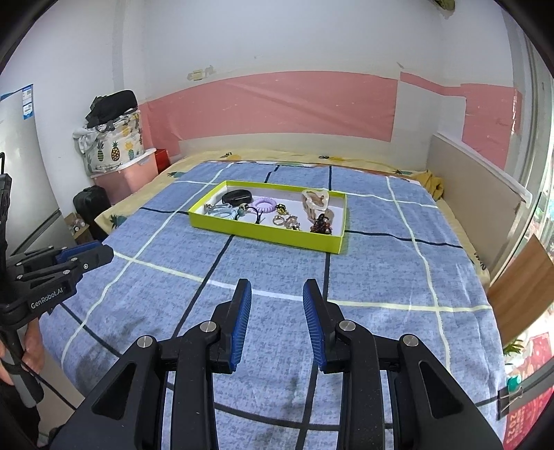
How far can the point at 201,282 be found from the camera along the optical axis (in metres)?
0.28

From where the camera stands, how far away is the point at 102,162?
1.05 metres

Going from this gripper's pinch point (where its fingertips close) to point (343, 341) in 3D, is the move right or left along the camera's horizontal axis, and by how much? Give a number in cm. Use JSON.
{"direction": "right", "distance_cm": 2.5}

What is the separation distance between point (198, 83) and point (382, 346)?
1867 mm

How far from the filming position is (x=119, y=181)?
1.19m

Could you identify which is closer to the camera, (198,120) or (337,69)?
(337,69)

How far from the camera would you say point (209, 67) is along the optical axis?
121.3 centimetres

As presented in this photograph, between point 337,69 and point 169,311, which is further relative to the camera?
point 337,69

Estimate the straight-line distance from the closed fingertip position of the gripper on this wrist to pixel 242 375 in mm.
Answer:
123

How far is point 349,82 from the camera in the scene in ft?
3.54

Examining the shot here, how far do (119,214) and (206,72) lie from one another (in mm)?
1222

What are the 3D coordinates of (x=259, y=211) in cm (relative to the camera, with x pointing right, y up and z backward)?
(-3.1, 4.2, -42.1)

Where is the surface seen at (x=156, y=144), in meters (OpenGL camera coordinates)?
(-1.167, 0.871, -1.730)

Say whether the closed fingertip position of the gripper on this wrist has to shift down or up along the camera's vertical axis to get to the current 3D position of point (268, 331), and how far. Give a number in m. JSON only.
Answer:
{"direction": "down", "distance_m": 0.075}

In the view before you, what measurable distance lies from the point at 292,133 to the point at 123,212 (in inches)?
47.97

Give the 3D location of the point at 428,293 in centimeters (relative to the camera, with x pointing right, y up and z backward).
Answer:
(22.3, -8.8, -24.3)

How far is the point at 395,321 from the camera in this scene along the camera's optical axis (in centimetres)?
21.8

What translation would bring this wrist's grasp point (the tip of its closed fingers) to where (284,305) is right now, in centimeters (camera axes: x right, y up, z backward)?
(1.0, -5.2, -12.2)

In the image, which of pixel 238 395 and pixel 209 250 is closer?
pixel 238 395

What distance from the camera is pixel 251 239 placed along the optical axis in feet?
1.17

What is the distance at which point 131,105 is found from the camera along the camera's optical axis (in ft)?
3.49

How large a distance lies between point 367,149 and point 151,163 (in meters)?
1.60

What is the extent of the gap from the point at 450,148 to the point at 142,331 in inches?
58.36

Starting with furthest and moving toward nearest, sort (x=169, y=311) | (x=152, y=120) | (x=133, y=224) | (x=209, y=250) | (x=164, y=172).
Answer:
(x=152, y=120)
(x=164, y=172)
(x=133, y=224)
(x=209, y=250)
(x=169, y=311)

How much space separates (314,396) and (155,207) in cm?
50.1

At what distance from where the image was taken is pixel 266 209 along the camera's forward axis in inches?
16.56

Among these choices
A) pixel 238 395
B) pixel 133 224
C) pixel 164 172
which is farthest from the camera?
pixel 164 172
